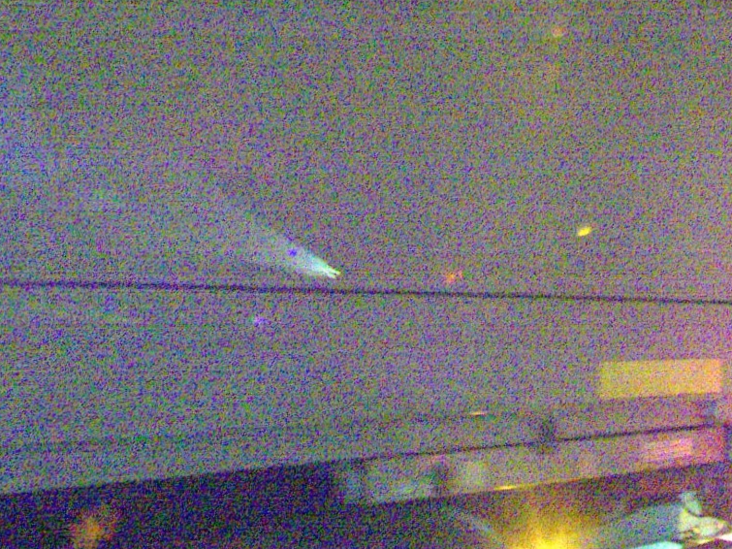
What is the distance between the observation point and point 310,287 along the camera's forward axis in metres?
1.95

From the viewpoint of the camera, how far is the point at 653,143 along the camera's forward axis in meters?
2.51

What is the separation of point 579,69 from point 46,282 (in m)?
1.34

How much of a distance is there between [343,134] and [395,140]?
14 cm

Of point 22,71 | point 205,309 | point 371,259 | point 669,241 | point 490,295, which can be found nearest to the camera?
point 22,71

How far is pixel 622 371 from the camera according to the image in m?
2.40

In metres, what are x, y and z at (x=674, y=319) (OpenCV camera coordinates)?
(0.84, 0.12, 2.52)

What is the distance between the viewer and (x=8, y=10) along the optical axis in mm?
1713

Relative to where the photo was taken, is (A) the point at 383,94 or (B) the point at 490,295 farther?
(B) the point at 490,295

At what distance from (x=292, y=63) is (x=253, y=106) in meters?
0.11

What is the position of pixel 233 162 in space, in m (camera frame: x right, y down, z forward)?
(-0.24, -0.20, 1.90)

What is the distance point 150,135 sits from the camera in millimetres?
1785

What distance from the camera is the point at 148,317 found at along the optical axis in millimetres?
1776

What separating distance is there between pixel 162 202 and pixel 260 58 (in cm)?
33

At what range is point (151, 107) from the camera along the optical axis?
1.79 metres

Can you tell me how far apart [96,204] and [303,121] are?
43cm

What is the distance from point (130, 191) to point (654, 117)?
1.40 m

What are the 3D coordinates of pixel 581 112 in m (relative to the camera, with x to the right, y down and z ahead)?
(0.54, -0.39, 2.38)

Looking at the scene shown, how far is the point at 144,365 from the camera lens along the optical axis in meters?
1.80

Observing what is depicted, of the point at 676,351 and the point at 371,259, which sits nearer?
the point at 371,259

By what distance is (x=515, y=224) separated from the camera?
2256 mm

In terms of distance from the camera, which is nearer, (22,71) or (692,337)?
(22,71)

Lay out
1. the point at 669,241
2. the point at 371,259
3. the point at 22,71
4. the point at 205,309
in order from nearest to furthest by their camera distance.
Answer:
1. the point at 22,71
2. the point at 205,309
3. the point at 371,259
4. the point at 669,241
